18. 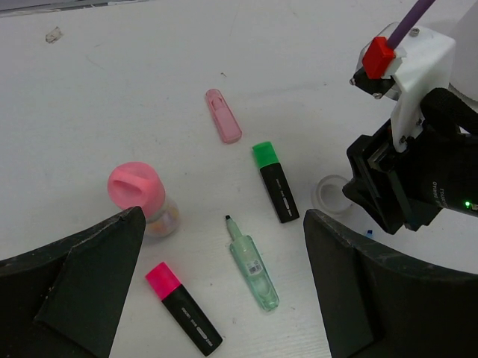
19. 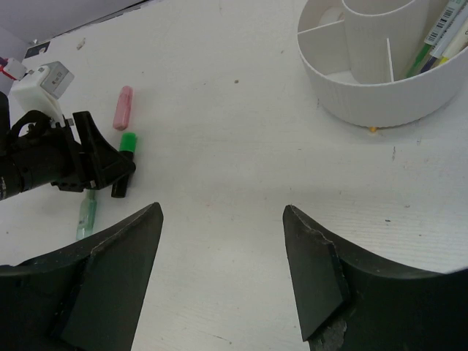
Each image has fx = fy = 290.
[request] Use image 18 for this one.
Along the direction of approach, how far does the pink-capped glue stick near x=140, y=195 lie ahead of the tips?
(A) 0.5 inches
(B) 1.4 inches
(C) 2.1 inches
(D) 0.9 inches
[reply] (C)
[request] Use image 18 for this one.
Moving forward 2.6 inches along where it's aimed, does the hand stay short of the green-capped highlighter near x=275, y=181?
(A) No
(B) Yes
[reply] (B)
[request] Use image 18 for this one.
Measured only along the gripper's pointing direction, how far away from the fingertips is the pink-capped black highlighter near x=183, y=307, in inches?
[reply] 0.4 inches
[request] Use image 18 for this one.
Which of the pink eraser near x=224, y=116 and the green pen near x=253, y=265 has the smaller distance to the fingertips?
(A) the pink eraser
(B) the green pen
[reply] (B)
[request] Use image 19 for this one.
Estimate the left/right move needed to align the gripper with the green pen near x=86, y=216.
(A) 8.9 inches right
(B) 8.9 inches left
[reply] (B)
